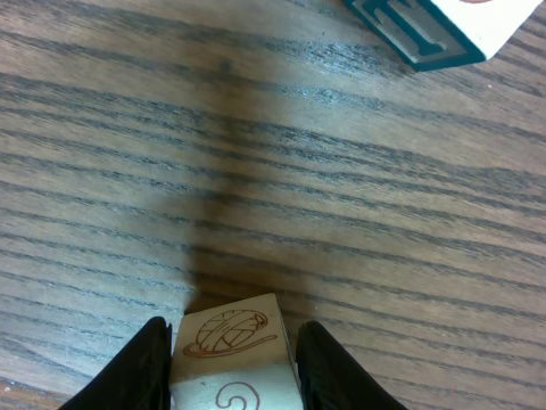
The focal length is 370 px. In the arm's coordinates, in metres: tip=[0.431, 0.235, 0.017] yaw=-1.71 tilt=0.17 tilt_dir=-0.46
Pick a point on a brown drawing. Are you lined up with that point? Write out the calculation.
Brown drawing: pixel (229, 330)
Where the gripper would land: (243, 339)
Offset right in the image ≈ -0.003 m
Offset up in the image ≈ 0.001 m
Image right, in the arm's axes = (cos(yaw), sin(yaw)) = (cos(-1.71), sin(-1.71)) = (-0.139, -0.990)
Image up, in the arm's axes = (-sin(yaw), cos(yaw)) = (0.990, -0.139)
Move = offset right * image right + offset up * image up = -0.003 * (-0.139, -0.990) + 0.001 * (0.990, -0.139) = (0.001, 0.003) m
New position = tip + move = (0.431, 0.235) + (0.001, 0.003) = (0.432, 0.238) m
Distance to move = sqrt(0.001^2 + 0.003^2) = 0.003 m
Lined up (within 0.02 m)? 0.003 < 0.02, so yes
